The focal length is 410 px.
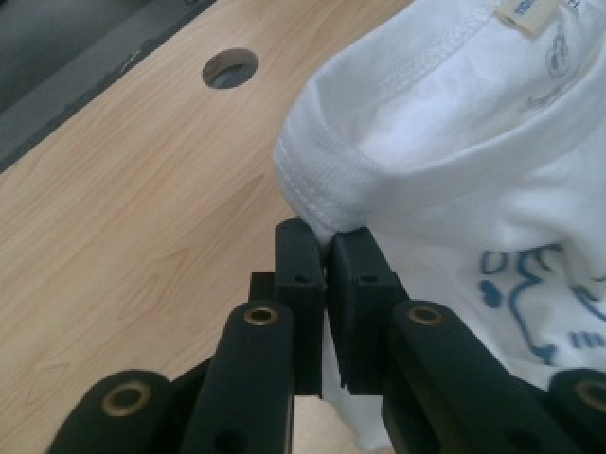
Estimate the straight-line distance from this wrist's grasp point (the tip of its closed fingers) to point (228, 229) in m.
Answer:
0.162

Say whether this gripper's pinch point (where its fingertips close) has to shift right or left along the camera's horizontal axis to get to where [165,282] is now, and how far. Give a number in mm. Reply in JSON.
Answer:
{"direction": "left", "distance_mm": 90}

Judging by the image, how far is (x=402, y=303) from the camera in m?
0.074

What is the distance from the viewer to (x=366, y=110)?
4.63 inches

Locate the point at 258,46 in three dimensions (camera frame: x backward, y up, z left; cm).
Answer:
(-35.2, 15.6, 3.9)

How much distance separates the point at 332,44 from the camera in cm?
33.8

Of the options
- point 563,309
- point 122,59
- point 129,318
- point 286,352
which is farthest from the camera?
point 122,59

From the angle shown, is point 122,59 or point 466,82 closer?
point 466,82

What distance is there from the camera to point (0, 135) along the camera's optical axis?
4.136 ft

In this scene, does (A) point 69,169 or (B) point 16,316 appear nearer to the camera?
(B) point 16,316

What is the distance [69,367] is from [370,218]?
0.223 m

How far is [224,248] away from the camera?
0.856ft

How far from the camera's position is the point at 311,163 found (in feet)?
0.326

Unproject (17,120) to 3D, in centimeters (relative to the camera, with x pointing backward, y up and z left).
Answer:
(-128.4, 35.2, 93.8)

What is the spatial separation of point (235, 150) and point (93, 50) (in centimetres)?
141.6

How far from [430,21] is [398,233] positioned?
6.4 cm

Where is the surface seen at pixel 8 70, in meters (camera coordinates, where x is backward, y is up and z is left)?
(-1.422, 0.571, 1.075)

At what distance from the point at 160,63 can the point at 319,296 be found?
0.351 meters

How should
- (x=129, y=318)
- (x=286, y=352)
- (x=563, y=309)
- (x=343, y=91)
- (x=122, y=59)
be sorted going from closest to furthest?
(x=286, y=352) → (x=343, y=91) → (x=563, y=309) → (x=129, y=318) → (x=122, y=59)

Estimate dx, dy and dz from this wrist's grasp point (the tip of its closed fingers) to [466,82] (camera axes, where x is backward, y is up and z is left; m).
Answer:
(-0.006, 0.049, -0.044)

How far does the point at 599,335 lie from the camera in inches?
7.34

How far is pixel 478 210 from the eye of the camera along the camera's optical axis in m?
0.116

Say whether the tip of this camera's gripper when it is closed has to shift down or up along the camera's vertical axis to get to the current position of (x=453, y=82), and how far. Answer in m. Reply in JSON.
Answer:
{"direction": "up", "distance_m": 0.049}

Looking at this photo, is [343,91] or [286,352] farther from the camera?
[343,91]

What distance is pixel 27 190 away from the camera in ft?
1.024

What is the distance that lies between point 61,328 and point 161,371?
0.078 meters

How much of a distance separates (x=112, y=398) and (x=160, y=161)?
0.895 feet
